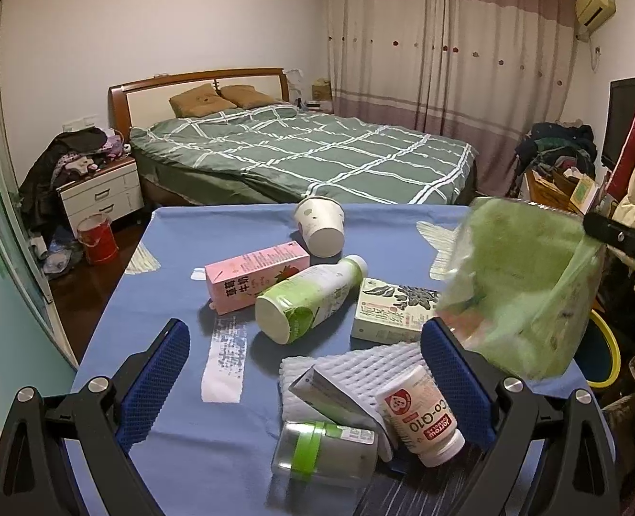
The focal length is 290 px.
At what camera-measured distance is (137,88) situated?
5.509ft

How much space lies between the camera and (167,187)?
154.9cm

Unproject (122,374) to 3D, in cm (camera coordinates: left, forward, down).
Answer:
(5.9, 7.1, 3.7)

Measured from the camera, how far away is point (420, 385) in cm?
20.5

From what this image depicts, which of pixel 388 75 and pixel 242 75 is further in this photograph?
pixel 388 75

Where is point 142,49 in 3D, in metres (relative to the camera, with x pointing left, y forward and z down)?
(1.366, 1.575, -1.634)

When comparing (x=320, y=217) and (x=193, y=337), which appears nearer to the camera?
(x=193, y=337)

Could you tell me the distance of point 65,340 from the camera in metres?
0.992

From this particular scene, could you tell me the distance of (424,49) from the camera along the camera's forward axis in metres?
2.407

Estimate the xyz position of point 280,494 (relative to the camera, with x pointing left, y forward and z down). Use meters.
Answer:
(0.026, 0.179, 0.191)

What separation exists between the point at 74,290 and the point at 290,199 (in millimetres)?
1418

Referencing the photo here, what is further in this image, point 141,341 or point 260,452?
point 141,341

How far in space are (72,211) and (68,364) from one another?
1.104m

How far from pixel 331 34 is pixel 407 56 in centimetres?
102.4

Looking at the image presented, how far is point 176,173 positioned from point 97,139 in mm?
745

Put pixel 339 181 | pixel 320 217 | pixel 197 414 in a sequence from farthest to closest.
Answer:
pixel 339 181 → pixel 320 217 → pixel 197 414

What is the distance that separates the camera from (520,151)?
1919 mm

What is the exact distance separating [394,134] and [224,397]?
2.191m

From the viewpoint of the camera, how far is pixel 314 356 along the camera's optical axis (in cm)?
30.0

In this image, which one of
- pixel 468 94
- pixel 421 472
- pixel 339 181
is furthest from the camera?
pixel 468 94

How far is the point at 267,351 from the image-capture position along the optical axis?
301 millimetres

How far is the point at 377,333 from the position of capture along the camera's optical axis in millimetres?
308

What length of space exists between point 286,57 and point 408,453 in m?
3.574
